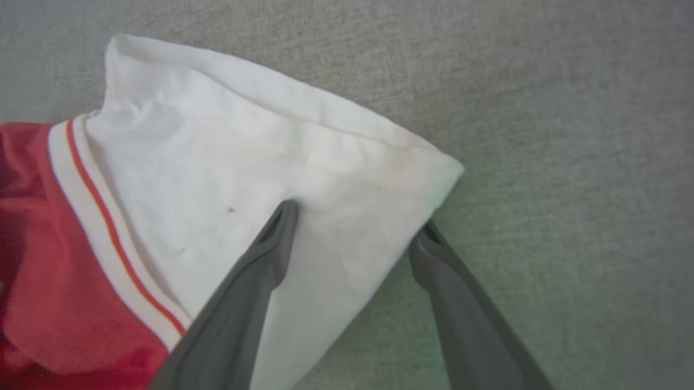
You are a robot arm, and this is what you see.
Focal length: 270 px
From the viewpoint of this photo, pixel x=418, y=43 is 90 mm away.
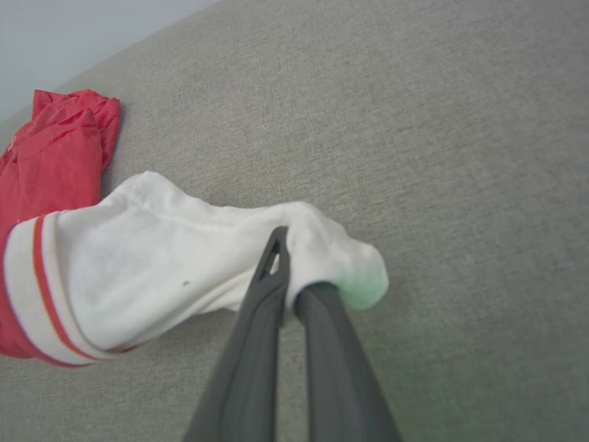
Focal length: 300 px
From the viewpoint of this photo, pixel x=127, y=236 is 129 mm away.
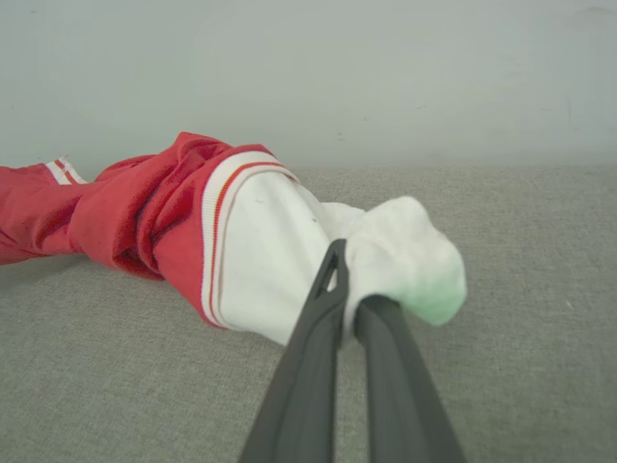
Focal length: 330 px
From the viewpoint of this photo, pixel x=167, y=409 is 170 mm away.
